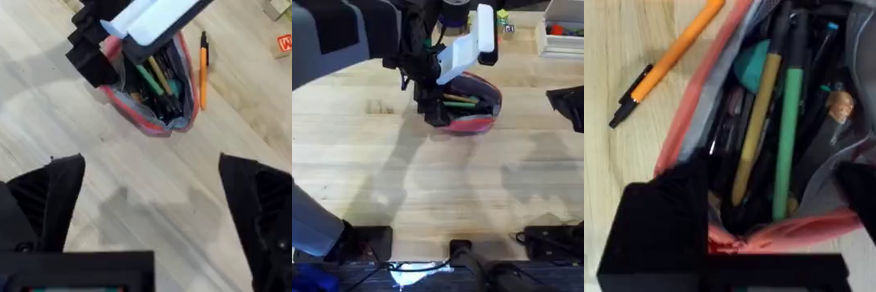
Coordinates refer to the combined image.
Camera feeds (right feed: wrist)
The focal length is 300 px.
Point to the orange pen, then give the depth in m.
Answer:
(672, 57), 0.237 m

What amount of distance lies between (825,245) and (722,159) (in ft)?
0.40

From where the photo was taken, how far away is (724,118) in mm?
220

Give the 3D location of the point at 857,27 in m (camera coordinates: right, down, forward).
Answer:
(0.075, -0.071, 0.183)

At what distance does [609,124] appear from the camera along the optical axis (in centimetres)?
25.1

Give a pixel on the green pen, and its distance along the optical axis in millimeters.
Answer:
(788, 134), 215 millimeters

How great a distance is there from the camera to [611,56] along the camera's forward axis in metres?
0.25

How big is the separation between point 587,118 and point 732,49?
0.486 ft

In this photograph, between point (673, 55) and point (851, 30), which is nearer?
point (851, 30)

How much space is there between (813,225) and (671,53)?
16.8 cm

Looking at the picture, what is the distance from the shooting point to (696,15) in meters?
0.24

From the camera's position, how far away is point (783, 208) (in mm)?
206

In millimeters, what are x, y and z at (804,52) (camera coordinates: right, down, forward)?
(49, -62, 200)

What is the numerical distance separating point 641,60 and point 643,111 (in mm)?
43

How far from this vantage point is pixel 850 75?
0.20 m

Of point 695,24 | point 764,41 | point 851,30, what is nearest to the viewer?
point 851,30

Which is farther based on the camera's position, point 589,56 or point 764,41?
point 589,56

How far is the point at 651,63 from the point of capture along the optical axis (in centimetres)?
24.7

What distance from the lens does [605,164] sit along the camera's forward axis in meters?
0.26
